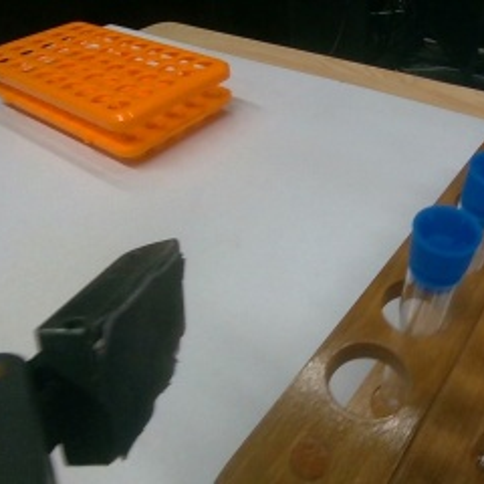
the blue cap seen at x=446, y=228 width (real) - 1.5 centimeters
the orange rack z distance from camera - 36.2 centimeters
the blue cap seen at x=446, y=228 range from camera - 11.0 centimeters
